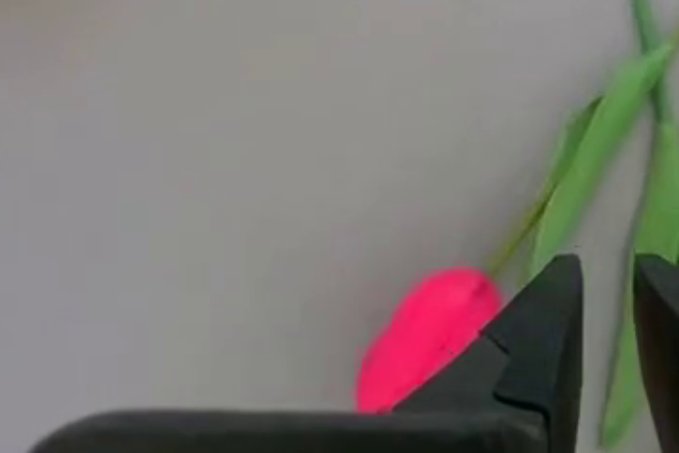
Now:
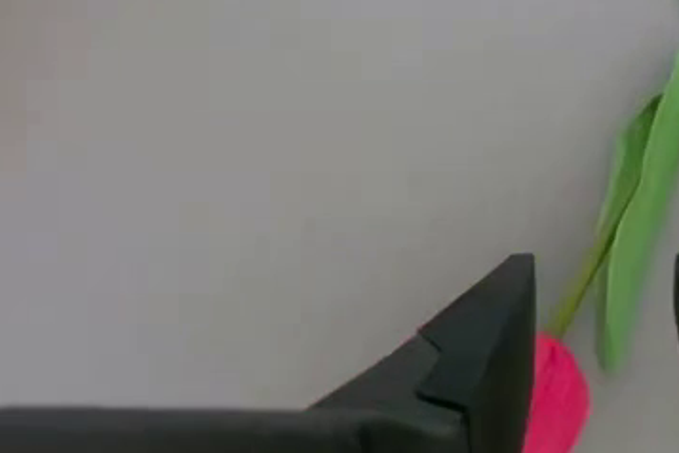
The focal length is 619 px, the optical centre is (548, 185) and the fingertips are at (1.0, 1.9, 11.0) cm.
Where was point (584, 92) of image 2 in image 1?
[541, 85]
